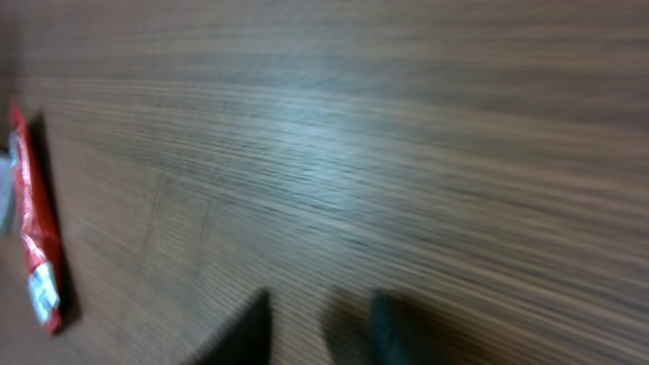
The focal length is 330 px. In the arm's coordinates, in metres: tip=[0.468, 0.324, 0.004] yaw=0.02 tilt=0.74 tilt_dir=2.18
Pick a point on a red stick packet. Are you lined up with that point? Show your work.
Red stick packet: at (39, 232)
Spot straight below the gripper: (335, 297)
Error right in the image ≈ -0.185 m
Error up in the image ≈ 0.021 m
Image right, in the arm's axes = (cos(yaw), sin(yaw)) = (cos(0.02), sin(0.02)) = (1.000, 0.020)
Image up, in the arm's axes = (-sin(yaw), cos(yaw)) = (-0.020, 1.000)
Move = error right × image right + error up × image up = -0.185 × (1.000, 0.020) + 0.021 × (-0.020, 1.000) = (-0.185, 0.017) m
Goal = tip + move = (0.468, 0.324) + (-0.185, 0.017) = (0.283, 0.341) m
Distance to move = √((-0.185)² + 0.017²) = 0.186 m
Lined up (within 0.02 m)? 0.186 ≥ 0.02, so no
